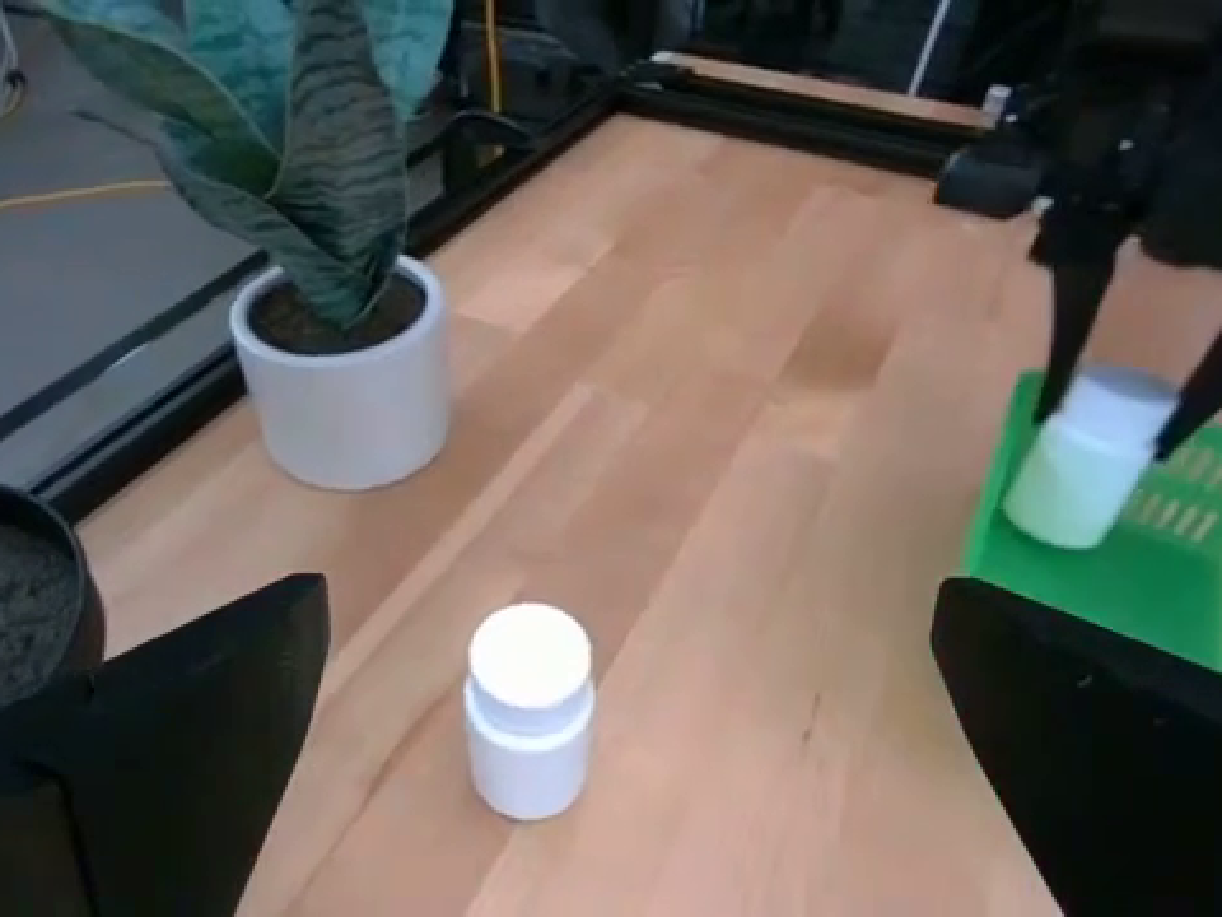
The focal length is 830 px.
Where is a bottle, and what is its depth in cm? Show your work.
Pixel: (530, 689)
Edge pixels: (467, 711), (591, 711)
Size in pixels = 591 - 467 = 124 px
True size: about 3.8 cm
Depth = focal length * true size / size in pixels = 830 * 3.8 / 124 = 25.4 cm
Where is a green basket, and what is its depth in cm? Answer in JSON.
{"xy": [1210, 574], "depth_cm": 34.9}
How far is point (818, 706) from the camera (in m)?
0.306
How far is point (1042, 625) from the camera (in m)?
0.087
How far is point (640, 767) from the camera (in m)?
0.289
